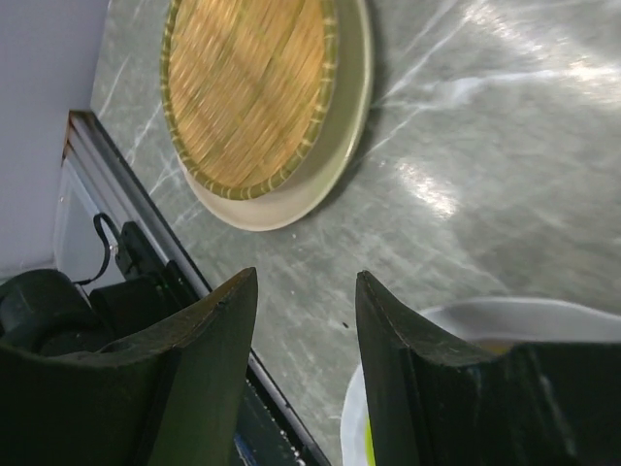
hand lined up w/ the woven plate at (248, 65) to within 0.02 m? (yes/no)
No.
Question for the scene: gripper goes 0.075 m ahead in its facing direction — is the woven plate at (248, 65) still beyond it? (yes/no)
Yes.
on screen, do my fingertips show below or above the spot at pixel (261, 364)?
Above.
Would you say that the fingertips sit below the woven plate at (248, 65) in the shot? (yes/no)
Yes.
